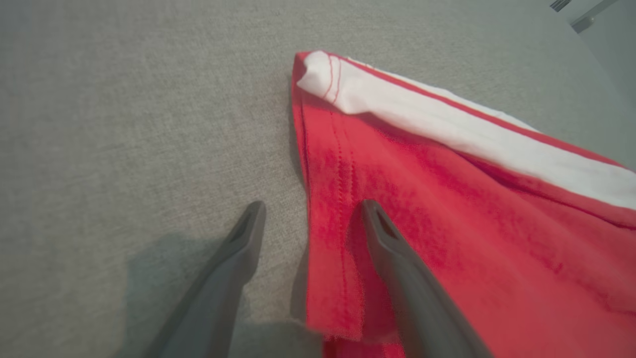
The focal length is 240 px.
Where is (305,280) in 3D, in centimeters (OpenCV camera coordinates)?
(-0.5, 3.6, 9.6)

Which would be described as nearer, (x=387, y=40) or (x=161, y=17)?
(x=161, y=17)

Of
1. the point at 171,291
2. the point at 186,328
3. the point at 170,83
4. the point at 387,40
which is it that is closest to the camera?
the point at 186,328

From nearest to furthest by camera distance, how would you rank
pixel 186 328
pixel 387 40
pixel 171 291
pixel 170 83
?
pixel 186 328
pixel 171 291
pixel 170 83
pixel 387 40

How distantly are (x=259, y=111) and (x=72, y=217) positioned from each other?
0.258 feet

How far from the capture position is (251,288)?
3.49 inches

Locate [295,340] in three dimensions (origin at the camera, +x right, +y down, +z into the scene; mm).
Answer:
(-8, 56, 89)

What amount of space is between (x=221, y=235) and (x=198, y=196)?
0.057 feet

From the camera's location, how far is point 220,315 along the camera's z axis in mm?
64

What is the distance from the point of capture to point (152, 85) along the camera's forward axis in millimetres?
98

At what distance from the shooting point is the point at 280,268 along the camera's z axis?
95 mm

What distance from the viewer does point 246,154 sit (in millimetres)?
103

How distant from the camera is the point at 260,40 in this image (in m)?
0.125

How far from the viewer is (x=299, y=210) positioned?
104mm

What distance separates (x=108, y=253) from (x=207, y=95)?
71 mm

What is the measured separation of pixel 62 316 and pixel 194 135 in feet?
0.238

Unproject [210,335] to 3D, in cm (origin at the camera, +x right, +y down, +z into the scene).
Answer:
(-2.6, 3.5, 5.8)

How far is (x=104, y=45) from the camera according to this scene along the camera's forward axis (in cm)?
9.6

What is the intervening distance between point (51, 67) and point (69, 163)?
42 millimetres

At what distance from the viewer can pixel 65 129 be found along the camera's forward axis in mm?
83

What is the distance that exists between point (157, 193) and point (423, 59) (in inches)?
7.38

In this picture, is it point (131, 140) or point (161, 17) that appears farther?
point (161, 17)

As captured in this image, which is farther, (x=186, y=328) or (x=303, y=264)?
(x=303, y=264)
